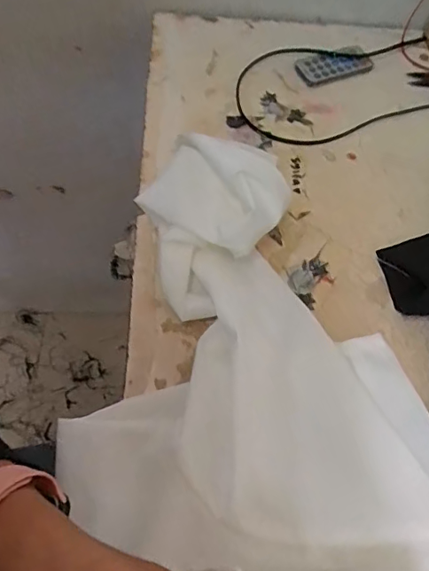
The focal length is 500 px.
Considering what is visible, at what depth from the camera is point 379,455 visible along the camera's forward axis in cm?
33.2

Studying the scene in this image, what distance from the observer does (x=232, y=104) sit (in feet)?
1.693

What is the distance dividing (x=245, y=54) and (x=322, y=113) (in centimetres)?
10.3

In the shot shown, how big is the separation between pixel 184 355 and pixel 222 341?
0.046m

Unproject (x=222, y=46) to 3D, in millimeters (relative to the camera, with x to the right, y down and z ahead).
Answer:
(8, -255, 545)

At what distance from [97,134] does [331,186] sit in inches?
17.55

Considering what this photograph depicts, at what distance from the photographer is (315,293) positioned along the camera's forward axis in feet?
1.372

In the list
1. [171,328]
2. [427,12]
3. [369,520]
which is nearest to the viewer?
[369,520]

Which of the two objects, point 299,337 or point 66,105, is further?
point 66,105

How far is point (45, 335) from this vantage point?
1.180 metres

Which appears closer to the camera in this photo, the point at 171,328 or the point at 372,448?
the point at 372,448

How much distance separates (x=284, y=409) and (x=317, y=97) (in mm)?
342

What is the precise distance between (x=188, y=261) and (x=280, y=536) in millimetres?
203

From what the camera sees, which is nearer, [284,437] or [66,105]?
[284,437]

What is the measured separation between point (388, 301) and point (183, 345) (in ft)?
0.564

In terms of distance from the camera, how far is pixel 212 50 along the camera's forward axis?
0.543 meters

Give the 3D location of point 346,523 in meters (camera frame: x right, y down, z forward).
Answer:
(0.081, 0.147, 0.307)

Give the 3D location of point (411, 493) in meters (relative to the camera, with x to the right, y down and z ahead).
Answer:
(0.126, 0.133, 0.318)

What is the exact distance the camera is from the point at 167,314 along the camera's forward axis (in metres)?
0.402

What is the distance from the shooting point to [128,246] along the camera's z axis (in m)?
0.459

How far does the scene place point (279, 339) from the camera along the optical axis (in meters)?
0.357

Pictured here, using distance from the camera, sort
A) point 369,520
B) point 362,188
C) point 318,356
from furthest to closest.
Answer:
point 362,188 → point 318,356 → point 369,520

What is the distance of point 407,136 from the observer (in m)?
0.502
